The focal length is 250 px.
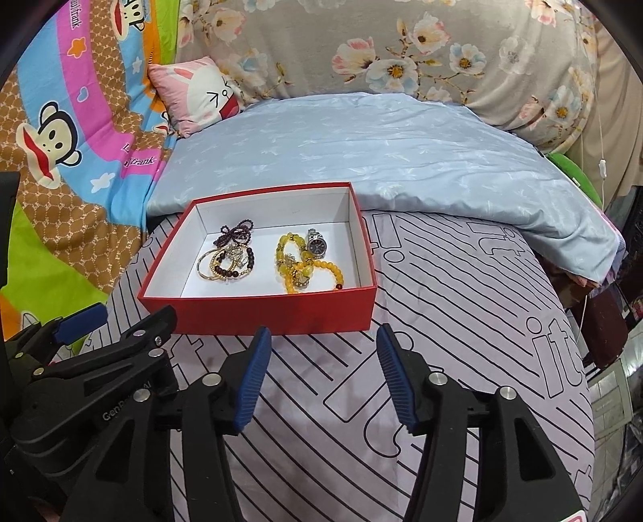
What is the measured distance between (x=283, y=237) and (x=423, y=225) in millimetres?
204

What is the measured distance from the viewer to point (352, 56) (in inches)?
28.33

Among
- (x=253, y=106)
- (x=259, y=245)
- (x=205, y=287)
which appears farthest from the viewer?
(x=253, y=106)

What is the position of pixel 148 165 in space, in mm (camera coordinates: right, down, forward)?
(-412, -248, 443)

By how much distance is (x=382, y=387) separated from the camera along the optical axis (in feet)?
0.645

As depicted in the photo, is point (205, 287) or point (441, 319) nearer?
point (441, 319)

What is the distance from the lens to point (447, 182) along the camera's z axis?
0.376m

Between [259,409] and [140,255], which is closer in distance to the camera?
[259,409]

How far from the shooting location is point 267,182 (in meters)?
0.390

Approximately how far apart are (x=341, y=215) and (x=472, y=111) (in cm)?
98.7

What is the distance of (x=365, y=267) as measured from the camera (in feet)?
0.777

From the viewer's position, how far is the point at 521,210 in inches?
12.95

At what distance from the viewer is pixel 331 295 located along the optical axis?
0.193 metres

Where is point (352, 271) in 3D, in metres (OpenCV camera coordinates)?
(0.035, 0.002, 0.292)

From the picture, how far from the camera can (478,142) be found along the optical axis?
1.905ft

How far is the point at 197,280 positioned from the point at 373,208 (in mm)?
272

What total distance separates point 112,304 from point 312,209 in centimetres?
33.3

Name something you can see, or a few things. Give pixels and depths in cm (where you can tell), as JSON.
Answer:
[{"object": "watch", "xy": [316, 244], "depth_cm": 30.1}, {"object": "yellow bracelets", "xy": [302, 269]}]
